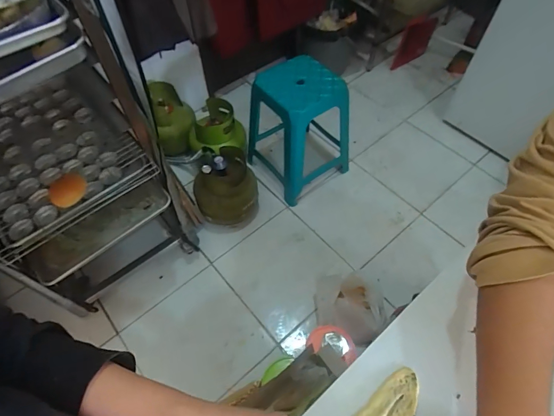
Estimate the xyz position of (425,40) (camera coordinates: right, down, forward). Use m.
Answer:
(0.769, -0.862, 1.803)

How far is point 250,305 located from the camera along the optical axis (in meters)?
1.296

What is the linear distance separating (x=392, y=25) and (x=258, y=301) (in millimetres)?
1490

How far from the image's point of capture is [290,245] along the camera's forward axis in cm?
140.8

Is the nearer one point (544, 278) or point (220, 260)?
point (544, 278)

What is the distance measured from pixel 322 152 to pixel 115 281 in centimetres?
96.9

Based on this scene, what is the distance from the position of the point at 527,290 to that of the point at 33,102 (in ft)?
4.252

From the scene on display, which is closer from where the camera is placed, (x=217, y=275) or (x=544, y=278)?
(x=544, y=278)

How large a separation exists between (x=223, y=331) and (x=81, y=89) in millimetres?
926

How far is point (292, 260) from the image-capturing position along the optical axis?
1374mm

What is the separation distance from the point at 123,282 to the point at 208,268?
0.307 meters

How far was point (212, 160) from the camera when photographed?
1.280 meters

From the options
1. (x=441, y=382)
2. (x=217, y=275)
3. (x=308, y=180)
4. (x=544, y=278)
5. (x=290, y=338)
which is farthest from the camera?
(x=308, y=180)

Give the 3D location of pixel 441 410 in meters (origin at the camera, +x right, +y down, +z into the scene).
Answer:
(0.181, 0.222, 0.383)

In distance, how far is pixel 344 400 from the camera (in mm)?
392

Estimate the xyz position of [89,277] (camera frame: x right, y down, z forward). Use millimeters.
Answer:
(-665, 246, 1235)

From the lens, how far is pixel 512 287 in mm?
318

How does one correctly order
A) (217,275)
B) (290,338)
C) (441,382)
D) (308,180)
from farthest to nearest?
(308,180)
(217,275)
(290,338)
(441,382)

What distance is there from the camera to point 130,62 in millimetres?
791

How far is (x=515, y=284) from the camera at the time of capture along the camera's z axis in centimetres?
31.7

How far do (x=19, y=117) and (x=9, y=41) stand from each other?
0.597 m

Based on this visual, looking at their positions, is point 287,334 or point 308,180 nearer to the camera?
point 287,334

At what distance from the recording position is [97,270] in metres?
1.245
